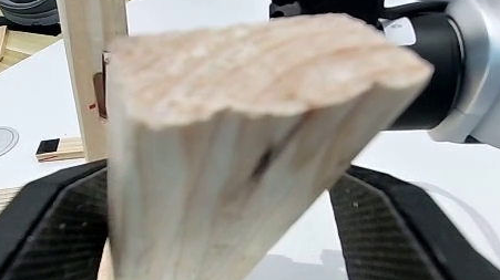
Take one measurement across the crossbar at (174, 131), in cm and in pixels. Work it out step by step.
Actual size ~ 5.4 cm
Edges: (106, 67), (284, 233)
Size in the image = sqrt((284 - 106)**2 + (233 - 67)**2) = 243 px
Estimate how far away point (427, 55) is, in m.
0.14
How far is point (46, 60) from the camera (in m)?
0.51
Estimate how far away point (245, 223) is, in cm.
7.4
